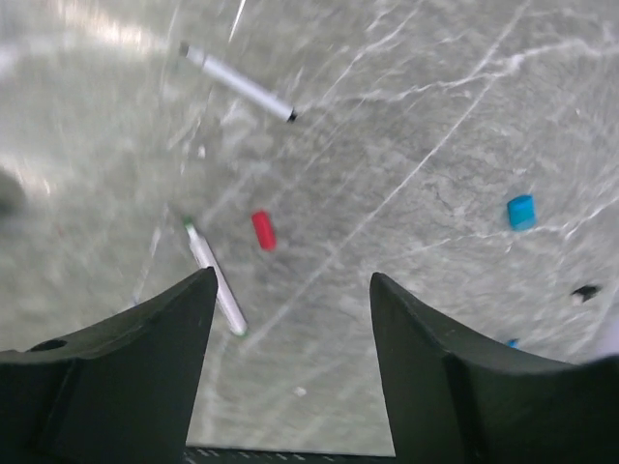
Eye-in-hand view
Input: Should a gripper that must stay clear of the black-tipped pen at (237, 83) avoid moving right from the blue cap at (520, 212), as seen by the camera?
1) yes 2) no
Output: 2)
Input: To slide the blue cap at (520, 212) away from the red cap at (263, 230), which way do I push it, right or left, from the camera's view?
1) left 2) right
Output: 2)
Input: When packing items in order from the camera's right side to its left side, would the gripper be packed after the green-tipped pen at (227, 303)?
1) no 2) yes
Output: 1)
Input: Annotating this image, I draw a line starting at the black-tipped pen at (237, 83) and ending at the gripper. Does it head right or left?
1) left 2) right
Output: 2)
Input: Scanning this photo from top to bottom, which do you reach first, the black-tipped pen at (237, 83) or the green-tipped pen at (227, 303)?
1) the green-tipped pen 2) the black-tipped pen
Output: 2)
